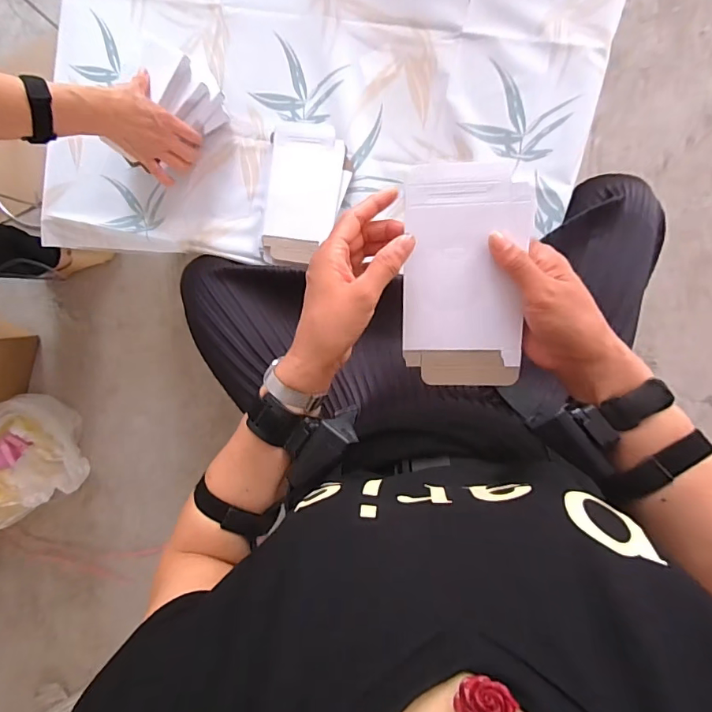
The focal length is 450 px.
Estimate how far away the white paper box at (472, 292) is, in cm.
39.4
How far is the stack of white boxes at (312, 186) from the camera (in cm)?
65.3
